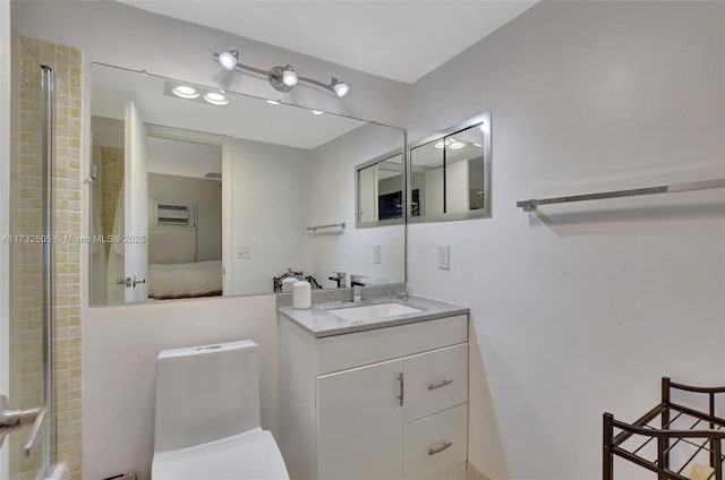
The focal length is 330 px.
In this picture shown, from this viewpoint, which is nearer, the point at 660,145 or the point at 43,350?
the point at 660,145

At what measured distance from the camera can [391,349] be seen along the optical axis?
1.50 meters

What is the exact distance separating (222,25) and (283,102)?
435 mm

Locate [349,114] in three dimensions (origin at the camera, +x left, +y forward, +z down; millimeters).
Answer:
(80, 2014, -772)

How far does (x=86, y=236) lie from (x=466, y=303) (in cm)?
181

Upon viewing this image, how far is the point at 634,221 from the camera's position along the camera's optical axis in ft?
3.71

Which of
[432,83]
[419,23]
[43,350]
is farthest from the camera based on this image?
[432,83]

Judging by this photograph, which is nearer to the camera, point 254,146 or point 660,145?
point 660,145

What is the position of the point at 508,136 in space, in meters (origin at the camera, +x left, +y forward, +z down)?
(-0.70, 1.57, -0.50)

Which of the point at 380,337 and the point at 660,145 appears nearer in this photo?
the point at 660,145

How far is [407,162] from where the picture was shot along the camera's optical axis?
7.27 ft

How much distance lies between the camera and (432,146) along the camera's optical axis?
79.4 inches

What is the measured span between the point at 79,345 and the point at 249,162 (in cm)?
110

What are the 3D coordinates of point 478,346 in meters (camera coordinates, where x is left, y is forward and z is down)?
(-0.61, 1.71, 0.56)

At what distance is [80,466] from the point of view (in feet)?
4.45

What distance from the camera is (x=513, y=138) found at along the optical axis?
1.54m

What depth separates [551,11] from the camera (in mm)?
1385

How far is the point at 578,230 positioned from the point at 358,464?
4.40ft

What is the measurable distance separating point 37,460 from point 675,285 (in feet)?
7.41

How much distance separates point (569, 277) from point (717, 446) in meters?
0.61

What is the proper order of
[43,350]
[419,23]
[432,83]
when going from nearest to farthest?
[43,350]
[419,23]
[432,83]

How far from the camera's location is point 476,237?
1.72 meters

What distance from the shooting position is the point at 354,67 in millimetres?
1989
